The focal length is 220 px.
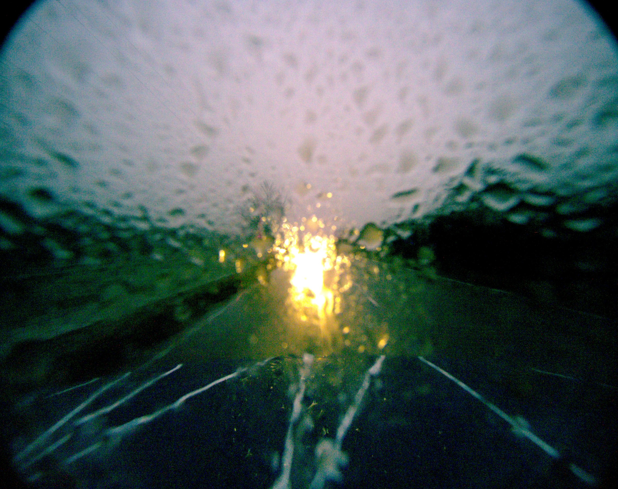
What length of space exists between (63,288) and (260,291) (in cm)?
3717

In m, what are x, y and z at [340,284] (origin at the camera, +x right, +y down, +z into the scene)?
(1.24, 1.51, 8.86)

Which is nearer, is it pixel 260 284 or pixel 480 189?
pixel 260 284

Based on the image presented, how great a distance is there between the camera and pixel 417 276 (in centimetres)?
1043

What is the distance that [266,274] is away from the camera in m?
12.9

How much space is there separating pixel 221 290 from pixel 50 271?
6547 cm

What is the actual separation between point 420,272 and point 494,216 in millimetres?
5811

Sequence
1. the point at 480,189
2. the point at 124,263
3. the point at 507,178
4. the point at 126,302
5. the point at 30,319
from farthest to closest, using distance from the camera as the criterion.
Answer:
1. the point at 124,263
2. the point at 126,302
3. the point at 30,319
4. the point at 480,189
5. the point at 507,178

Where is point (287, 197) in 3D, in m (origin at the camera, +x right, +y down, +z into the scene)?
(-3.66, -7.81, 34.41)

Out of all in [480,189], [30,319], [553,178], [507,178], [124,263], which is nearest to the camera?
[553,178]

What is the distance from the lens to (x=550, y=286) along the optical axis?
354 inches

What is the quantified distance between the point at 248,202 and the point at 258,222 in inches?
150

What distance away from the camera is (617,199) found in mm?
9966

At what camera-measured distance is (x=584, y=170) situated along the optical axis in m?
9.66

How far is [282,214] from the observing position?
3395cm

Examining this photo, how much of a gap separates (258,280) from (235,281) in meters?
1.49

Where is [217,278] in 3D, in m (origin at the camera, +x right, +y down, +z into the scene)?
(-14.26, 4.87, 33.46)

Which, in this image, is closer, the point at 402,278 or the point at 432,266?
the point at 402,278

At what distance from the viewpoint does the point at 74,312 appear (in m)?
16.9

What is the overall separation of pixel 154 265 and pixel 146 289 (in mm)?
38094

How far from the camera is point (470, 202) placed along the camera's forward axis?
47.0 ft

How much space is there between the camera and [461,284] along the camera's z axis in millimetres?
8450

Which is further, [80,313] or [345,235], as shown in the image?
[345,235]
